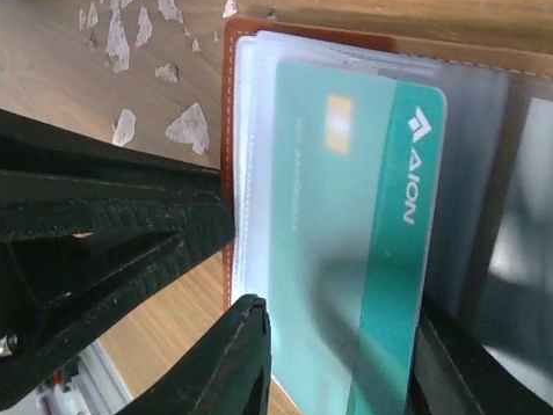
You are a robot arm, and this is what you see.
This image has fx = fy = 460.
What's the straight-line gap from fingertip to the teal card? About 4.0 centimeters.
